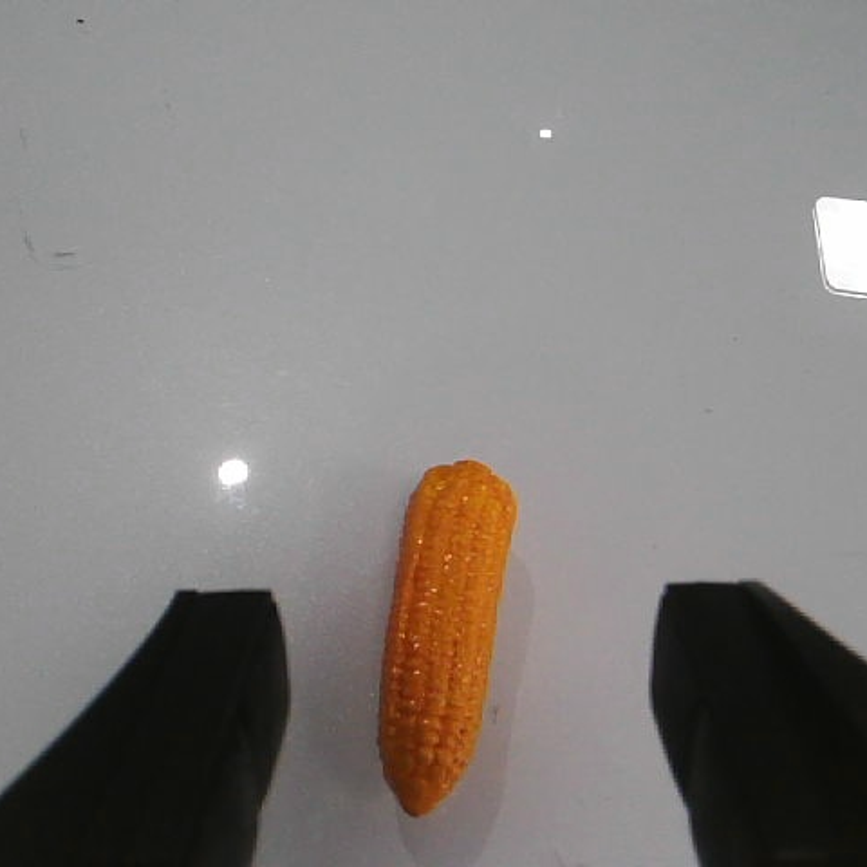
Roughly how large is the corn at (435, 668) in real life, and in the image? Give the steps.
Real size ≈ 13.8 cm
Edge pixels: (412, 814), (470, 460)
Size in the image = √((470 − 412)² + (814 − 460)²) = 359 px
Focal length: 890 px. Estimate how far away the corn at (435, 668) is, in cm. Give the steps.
Distance from the camera = focal length × real size / size in the image = 890 × 13.8 / 359 = 34.2 cm
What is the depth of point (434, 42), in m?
0.619
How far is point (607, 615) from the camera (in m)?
0.383
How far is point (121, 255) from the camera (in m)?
0.488
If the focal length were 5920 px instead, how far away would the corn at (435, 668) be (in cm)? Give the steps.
Distance from the camera = focal length × real size / size in the image = 5920 × 13.8 / 359 = 227.6 cm
